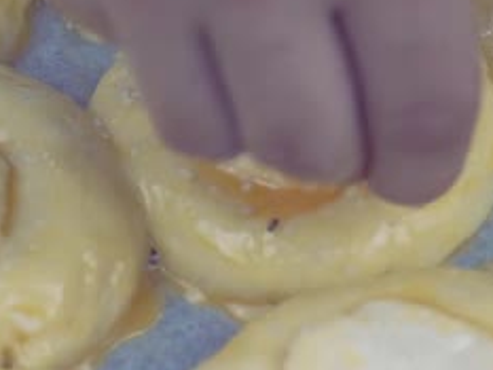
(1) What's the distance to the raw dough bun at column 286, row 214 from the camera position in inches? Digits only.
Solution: 18.8
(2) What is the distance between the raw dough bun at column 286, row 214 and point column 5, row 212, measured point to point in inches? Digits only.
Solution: 2.3
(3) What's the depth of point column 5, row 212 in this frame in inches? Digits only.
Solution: 18.6
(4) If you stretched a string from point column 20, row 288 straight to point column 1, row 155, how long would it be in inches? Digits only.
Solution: 1.4
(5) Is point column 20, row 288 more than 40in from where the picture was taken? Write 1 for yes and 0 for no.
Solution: 0
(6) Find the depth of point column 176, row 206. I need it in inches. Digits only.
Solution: 18.9
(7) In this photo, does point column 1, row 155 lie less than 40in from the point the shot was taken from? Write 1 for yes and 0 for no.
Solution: 1
